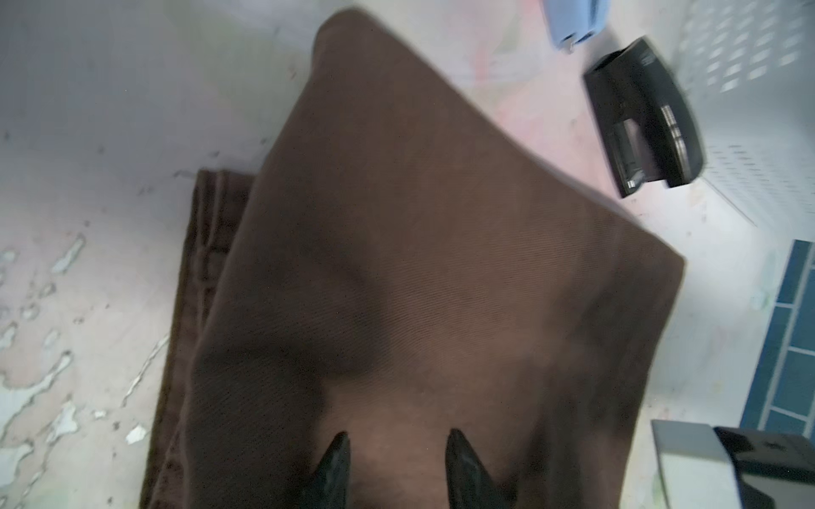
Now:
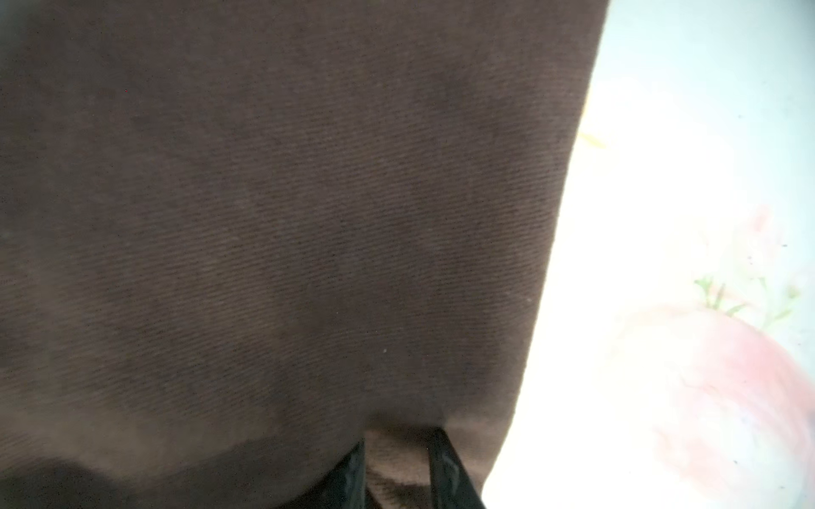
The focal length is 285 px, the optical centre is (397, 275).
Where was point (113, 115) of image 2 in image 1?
out of view
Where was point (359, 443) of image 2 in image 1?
moved
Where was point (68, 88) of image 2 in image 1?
out of view
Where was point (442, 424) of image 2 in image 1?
moved
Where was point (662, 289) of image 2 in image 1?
out of view
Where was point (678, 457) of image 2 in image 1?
out of view
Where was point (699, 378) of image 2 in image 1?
out of view
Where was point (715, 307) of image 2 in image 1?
out of view
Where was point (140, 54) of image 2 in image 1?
out of view
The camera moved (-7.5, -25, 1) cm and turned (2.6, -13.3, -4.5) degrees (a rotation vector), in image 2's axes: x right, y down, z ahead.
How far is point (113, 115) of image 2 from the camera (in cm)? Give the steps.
Same point in image 1: out of view, so can't triangulate
Depth ≈ 6.2 cm
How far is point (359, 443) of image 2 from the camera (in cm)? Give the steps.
Same point in image 1: it moved, so can't triangulate
Depth ≈ 8.4 cm
